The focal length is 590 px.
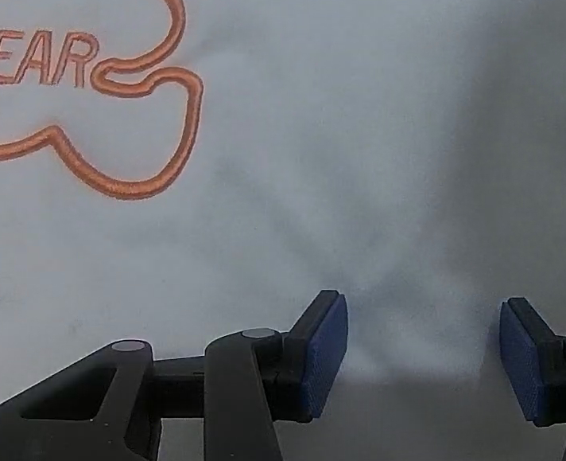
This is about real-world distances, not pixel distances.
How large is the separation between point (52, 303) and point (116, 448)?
0.09m

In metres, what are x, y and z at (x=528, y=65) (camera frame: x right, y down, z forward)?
(0.074, -0.051, 0.167)

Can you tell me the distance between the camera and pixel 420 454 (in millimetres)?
144

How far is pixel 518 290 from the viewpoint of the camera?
5.97 inches

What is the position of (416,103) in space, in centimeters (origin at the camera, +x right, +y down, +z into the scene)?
(3.8, -3.6, 16.6)

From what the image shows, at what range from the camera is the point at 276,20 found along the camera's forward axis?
179 millimetres

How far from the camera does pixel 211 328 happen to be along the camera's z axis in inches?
6.07

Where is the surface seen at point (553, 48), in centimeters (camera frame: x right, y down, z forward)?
(8.3, -5.7, 16.7)

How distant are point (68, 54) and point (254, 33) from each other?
0.06 metres

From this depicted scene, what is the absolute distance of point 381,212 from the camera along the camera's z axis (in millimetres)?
159

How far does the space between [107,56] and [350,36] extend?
76 millimetres

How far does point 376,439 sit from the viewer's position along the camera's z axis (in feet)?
0.48

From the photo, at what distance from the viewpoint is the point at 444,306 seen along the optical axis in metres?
0.15

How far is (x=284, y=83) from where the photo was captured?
0.17 meters

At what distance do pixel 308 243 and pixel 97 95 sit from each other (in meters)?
0.08

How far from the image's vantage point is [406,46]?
6.74 inches

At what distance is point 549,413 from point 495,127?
9.3 cm

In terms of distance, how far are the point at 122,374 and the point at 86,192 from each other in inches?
3.22
